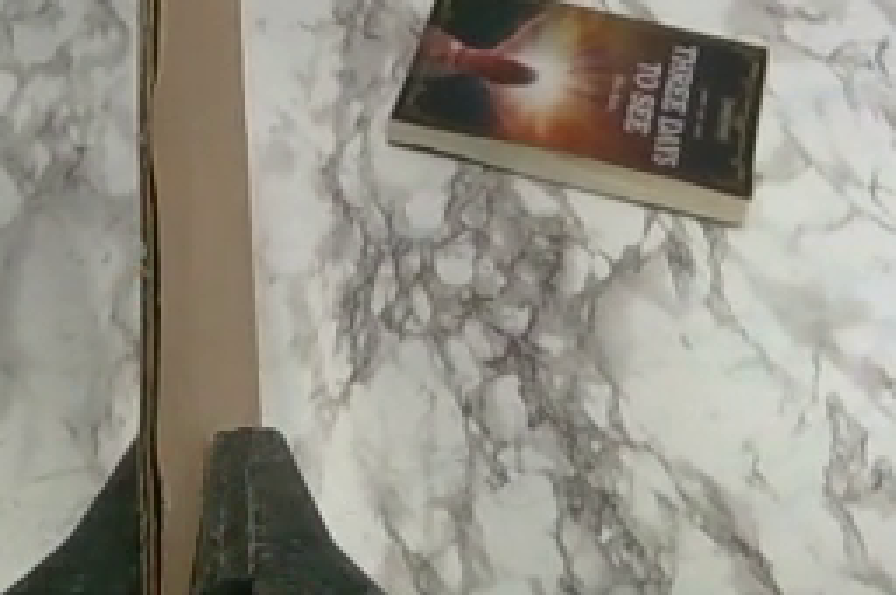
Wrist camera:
- length the book at pixel x=596, y=99 please
- 20.7 cm
- what is distance of the book at pixel x=596, y=99 to the camera
- 82.6 cm
